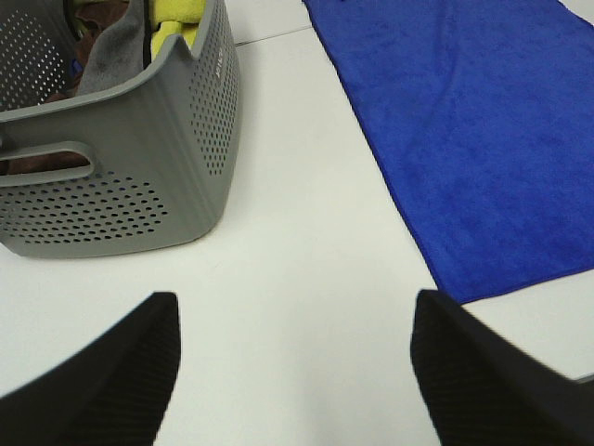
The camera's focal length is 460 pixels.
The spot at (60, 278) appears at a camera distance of 459 mm.
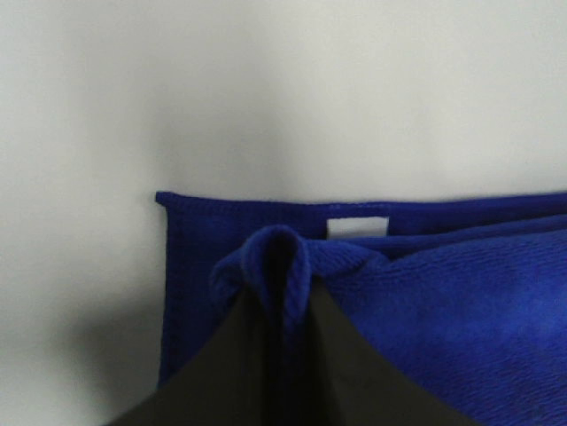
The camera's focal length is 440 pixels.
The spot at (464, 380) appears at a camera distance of 136 mm.
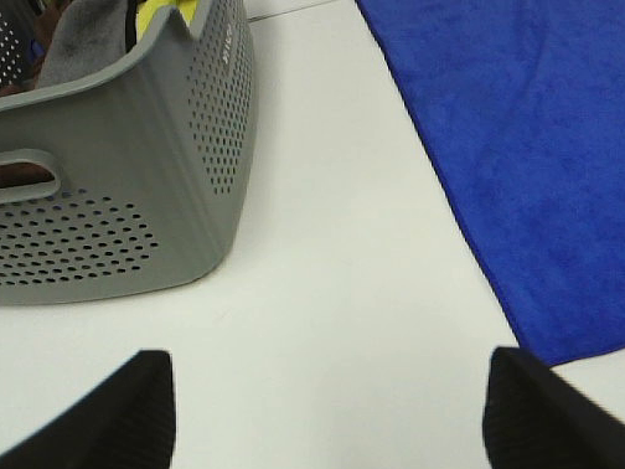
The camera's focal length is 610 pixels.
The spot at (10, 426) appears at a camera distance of 414 mm.
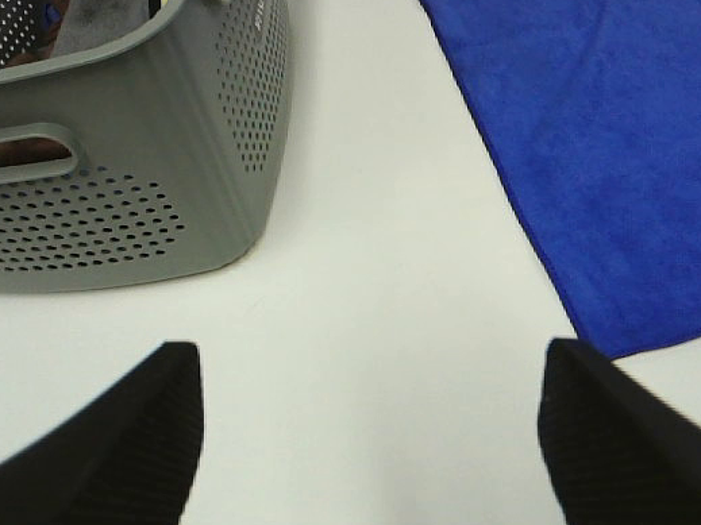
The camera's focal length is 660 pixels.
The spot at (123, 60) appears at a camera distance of 309 mm.
